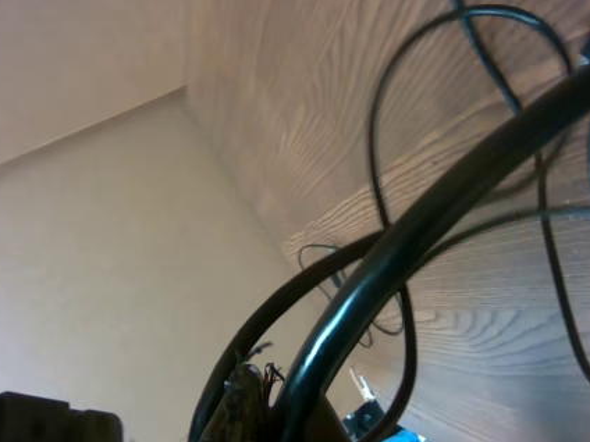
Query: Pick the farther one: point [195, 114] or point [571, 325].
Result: point [195, 114]
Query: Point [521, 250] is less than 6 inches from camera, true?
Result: no
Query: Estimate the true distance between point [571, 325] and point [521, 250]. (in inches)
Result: about 2.6 inches
